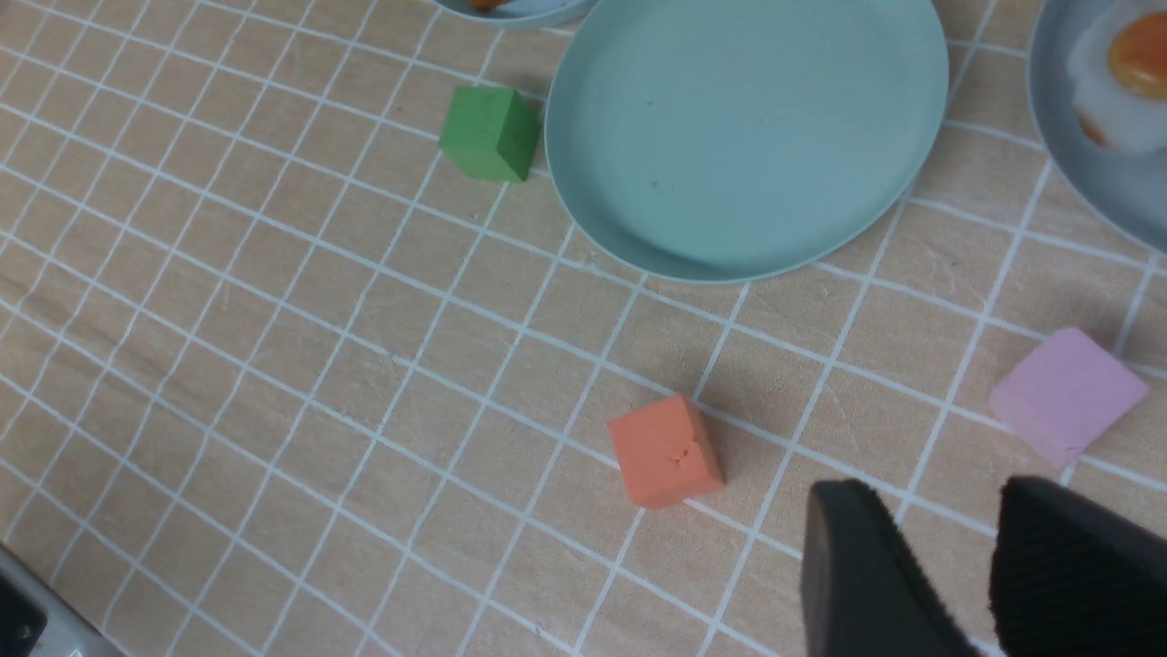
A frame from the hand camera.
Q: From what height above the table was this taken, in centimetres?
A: 35.2 centimetres
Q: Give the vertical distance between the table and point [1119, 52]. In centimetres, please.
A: 1.7 centimetres
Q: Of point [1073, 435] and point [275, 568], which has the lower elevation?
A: point [275, 568]
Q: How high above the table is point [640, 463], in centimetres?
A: 3.3 centimetres
